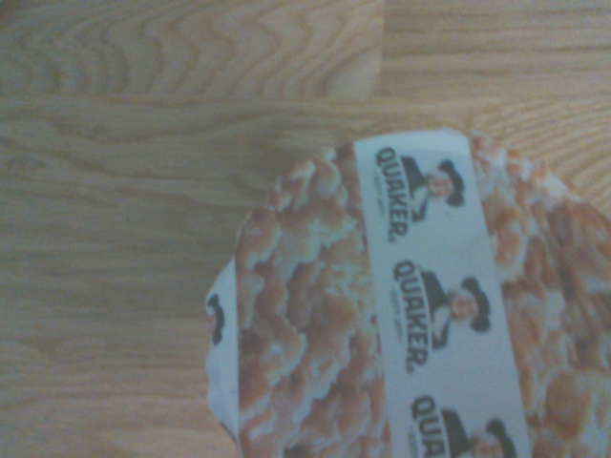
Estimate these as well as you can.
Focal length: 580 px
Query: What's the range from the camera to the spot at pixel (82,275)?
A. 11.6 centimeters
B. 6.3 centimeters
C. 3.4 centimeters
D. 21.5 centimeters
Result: D
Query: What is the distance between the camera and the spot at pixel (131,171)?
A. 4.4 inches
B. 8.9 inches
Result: B
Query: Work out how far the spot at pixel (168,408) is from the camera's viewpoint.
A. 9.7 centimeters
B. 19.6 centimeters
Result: B
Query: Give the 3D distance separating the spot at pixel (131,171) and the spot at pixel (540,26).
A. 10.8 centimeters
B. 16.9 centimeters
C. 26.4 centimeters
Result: B
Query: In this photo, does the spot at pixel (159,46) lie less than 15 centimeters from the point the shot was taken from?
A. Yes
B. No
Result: B
